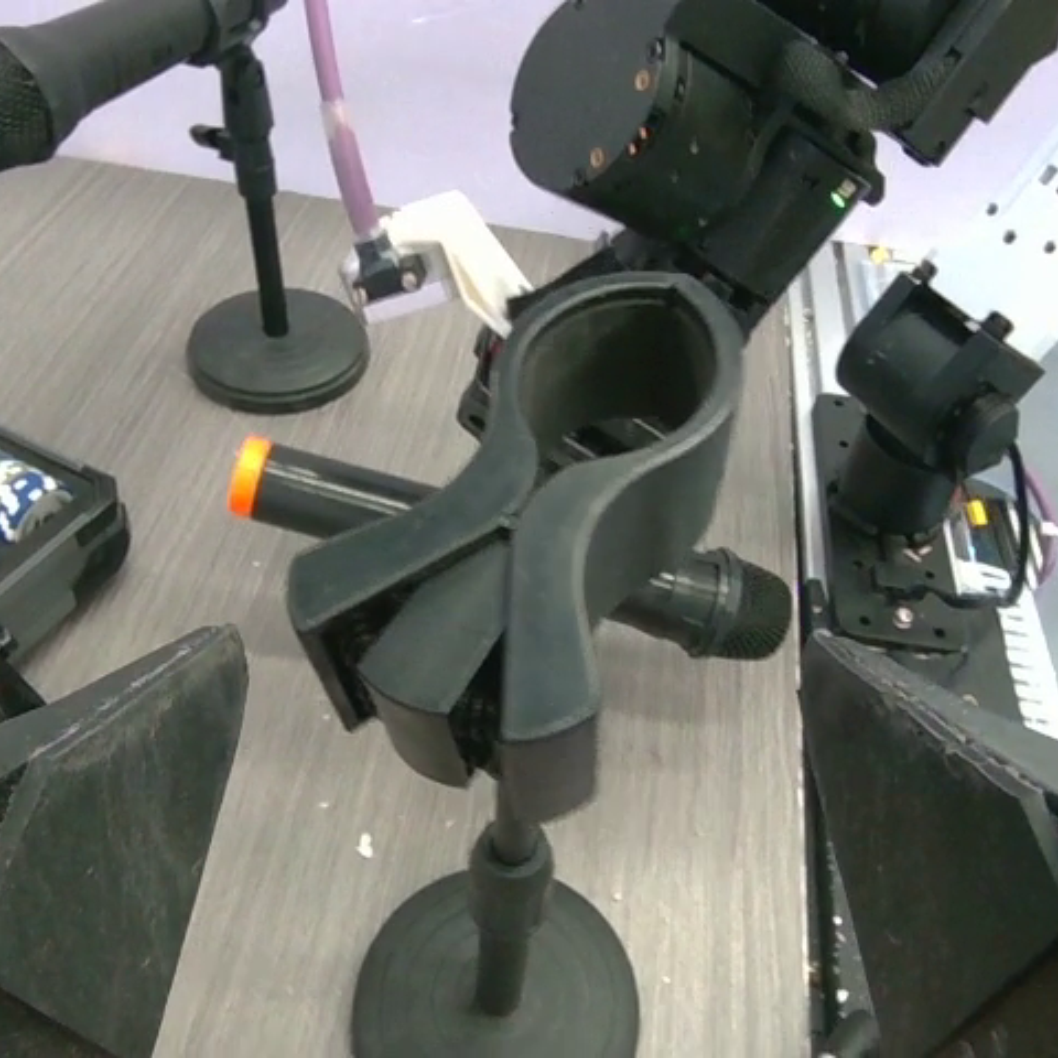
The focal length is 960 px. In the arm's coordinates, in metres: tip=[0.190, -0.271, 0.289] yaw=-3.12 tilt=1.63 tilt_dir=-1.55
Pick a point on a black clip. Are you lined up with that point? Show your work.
Black clip: at (455, 600)
Spot straight below the gripper: (514, 648)
Offset right in the image ≈ -0.009 m
Offset up in the image ≈ 0.002 m
Image right, in the arm's axes = (cos(yaw), sin(yaw)) = (cos(-3.12), sin(-3.12)) = (-1.000, -0.022)
Image up, in the arm's axes = (-sin(yaw), cos(yaw)) = (0.022, -1.000)
Move = offset right × image right + offset up × image up = -0.009 × (-1.000, -0.022) + 0.002 × (0.022, -1.000) = (0.009, -0.002) m
Goal = tip + move = (0.190, -0.271) + (0.009, -0.002) = (0.199, -0.273) m
Length of the move = √(0.009² + (-0.002)²) = 0.009 m
Lined up (within 0.02 m)? 0.009 < 0.02, so yes
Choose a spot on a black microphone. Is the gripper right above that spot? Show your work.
Black microphone: at (713, 605)
Spot straight below the gripper: (514, 648)
Offset right in the image ≈ 0.091 m
Offset up in the image ≈ 0.168 m
Image right, in the arm's axes = (cos(yaw), sin(yaw)) = (cos(-3.12), sin(-3.12)) = (-1.000, -0.022)
Image up, in the arm's axes = (-sin(yaw), cos(yaw)) = (0.022, -1.000)
Move = offset right × image right + offset up × image up = 0.091 × (-1.000, -0.022) + 0.168 × (0.022, -1.000) = (-0.087, -0.170) m
Goal = tip + move = (0.190, -0.271) + (-0.087, -0.170) = (0.103, -0.441) m
Length of the move = √((-0.087)² + (-0.170)²) = 0.191 m
Lined up (within 0.02 m)? 0.191 ≥ 0.02, so no
